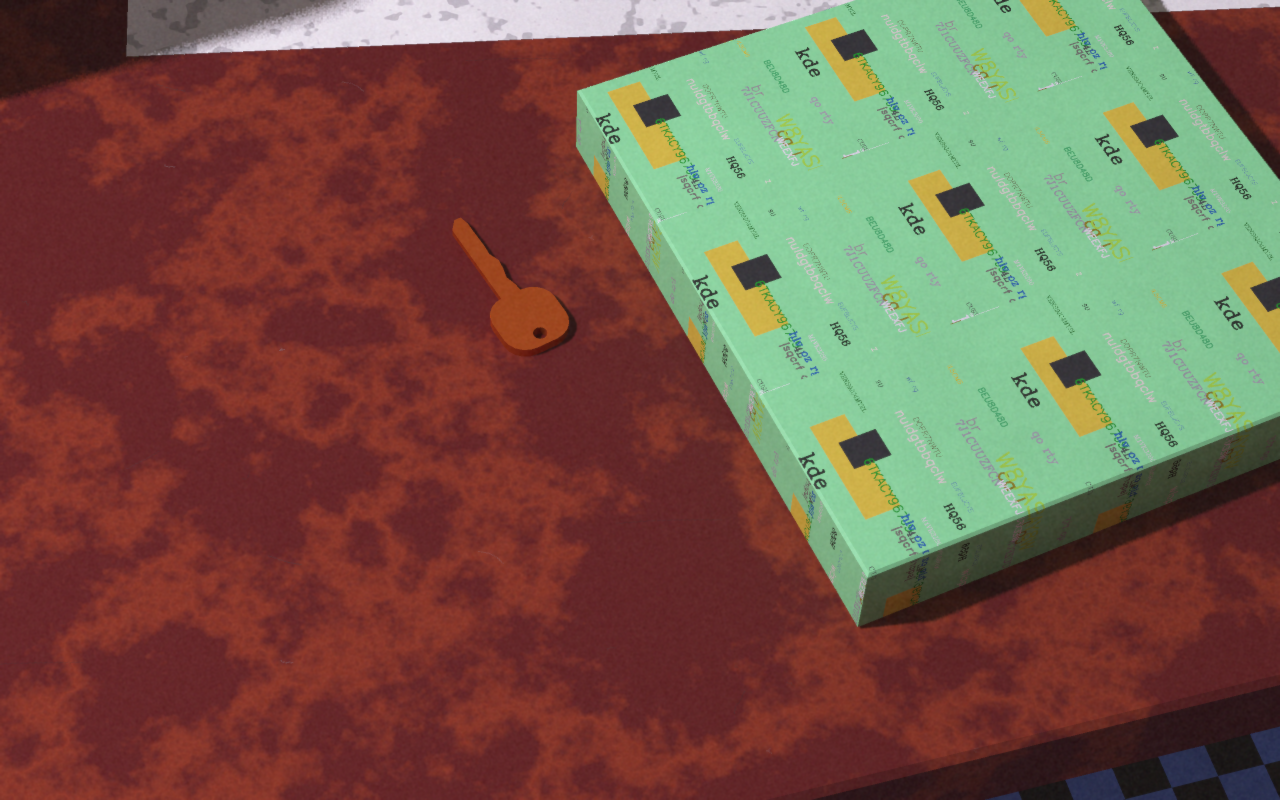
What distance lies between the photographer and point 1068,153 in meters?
0.750

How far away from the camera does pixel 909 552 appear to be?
0.672 meters

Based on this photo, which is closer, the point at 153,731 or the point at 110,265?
the point at 153,731

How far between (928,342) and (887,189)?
0.176 feet

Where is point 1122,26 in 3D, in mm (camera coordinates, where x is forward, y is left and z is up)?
(779, -142, 110)

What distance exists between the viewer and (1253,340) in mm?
714

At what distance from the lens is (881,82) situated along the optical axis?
76.3 centimetres

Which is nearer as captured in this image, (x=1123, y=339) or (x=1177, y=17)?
(x=1123, y=339)

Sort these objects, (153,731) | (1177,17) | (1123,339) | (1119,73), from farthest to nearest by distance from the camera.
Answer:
(1177,17) > (1119,73) > (1123,339) > (153,731)

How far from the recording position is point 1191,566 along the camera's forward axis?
0.703 meters

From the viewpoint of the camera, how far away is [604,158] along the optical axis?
75.6cm

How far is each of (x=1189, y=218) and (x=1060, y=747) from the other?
158 mm

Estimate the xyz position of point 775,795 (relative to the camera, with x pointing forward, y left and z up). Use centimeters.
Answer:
(66.0, -3.4, -9.9)

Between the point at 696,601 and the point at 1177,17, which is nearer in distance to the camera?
the point at 696,601

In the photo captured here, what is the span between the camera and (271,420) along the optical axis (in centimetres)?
72.1

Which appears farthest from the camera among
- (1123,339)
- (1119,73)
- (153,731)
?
(1119,73)

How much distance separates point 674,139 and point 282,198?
115 millimetres

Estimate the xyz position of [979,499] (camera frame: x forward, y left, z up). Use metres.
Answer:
(0.682, -0.087, -0.026)

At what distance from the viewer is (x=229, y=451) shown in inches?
28.13

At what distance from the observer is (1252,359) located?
71.0cm

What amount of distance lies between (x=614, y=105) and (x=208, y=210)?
121 mm

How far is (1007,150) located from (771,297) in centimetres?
8.7
